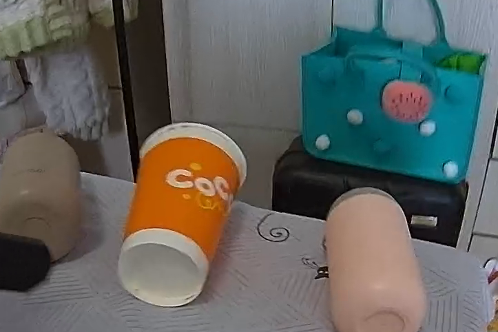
<question>Disregarding distance from the camera, which is smaller: the teal felt bag near (390, 104) or the orange paper cup?</question>
<answer>orange paper cup</answer>
<question>Could you check if the pink bottle is to the left or right of the orange paper cup in this image?</question>
<answer>right</answer>
<question>To reach the orange paper cup in this image, which way should the teal felt bag near (390, 104) go vertically?</question>
<answer>down</answer>
